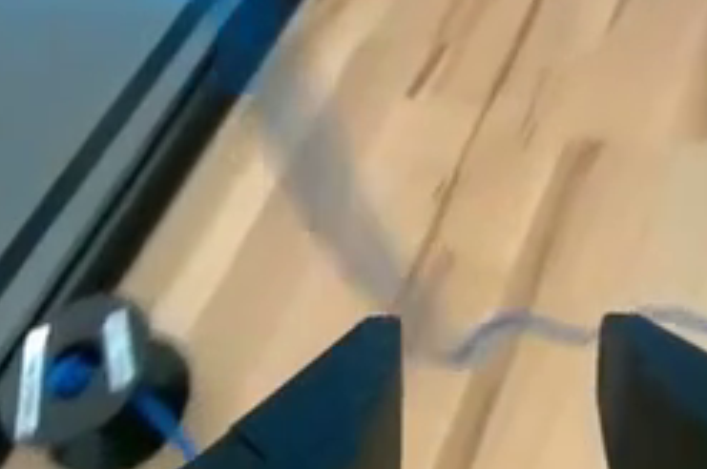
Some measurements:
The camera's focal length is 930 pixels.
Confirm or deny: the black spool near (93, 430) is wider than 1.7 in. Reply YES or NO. YES
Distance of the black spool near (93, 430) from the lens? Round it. roughly 35 cm
